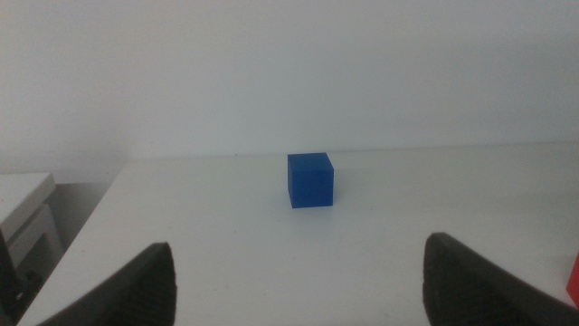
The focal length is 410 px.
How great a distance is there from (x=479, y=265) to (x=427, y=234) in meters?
0.375

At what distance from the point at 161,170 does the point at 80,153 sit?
0.463ft

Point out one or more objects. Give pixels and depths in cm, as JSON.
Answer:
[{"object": "blue cube", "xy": [311, 181], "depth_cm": 48.8}]

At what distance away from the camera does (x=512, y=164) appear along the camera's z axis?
602 millimetres

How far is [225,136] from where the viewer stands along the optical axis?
64.7 cm

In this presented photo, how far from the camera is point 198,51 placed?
0.589 m

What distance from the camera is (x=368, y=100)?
2.071ft

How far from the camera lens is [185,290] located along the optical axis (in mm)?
381

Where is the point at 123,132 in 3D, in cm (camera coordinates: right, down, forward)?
(-26.4, -5.0, 63.7)

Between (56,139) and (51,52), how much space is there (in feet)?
0.435

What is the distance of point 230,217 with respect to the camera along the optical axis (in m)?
0.492

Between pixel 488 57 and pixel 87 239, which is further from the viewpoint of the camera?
pixel 488 57

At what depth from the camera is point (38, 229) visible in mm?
579

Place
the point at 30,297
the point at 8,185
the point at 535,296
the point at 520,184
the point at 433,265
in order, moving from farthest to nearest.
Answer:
the point at 8,185, the point at 520,184, the point at 30,297, the point at 433,265, the point at 535,296

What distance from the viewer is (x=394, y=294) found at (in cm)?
36.8

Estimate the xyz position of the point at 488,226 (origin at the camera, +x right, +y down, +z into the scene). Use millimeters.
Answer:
(217, 69, 459)

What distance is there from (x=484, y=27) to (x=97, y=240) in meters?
0.585

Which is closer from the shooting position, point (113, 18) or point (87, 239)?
point (87, 239)
